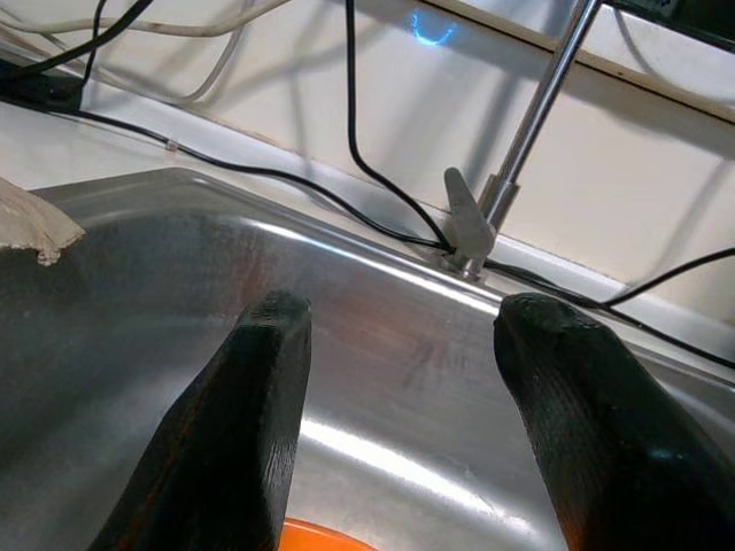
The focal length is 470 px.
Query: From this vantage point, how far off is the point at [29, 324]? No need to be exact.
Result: 0.25m
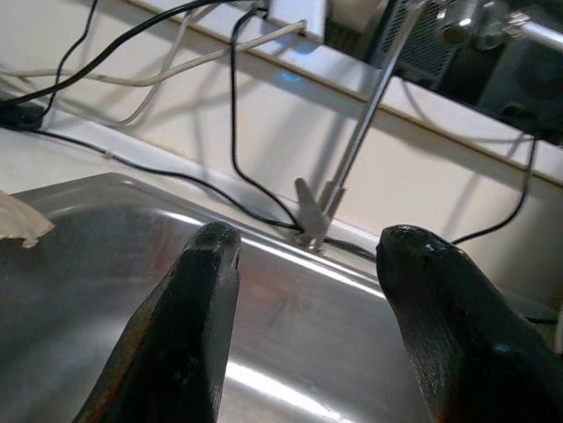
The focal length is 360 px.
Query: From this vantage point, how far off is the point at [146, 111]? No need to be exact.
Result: 0.52m
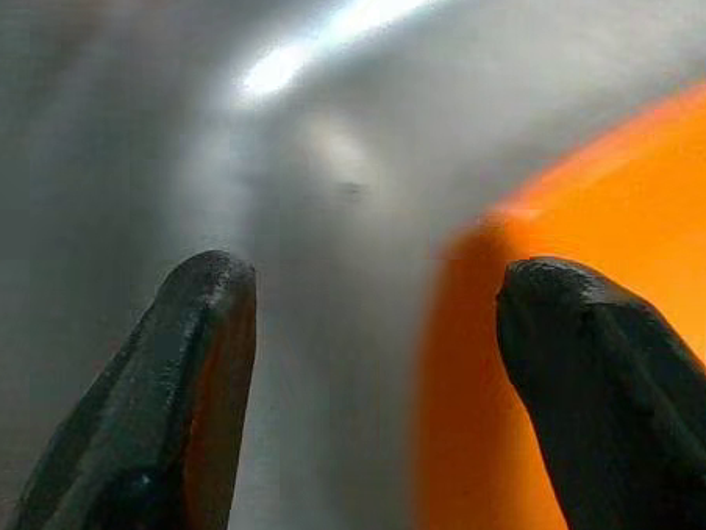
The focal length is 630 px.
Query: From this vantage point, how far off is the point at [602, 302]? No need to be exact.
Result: 0.08m
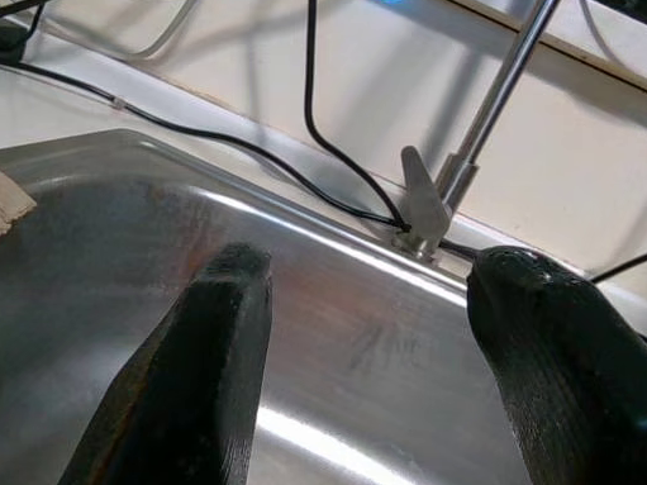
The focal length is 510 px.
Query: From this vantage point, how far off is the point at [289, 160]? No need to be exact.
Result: 0.50m
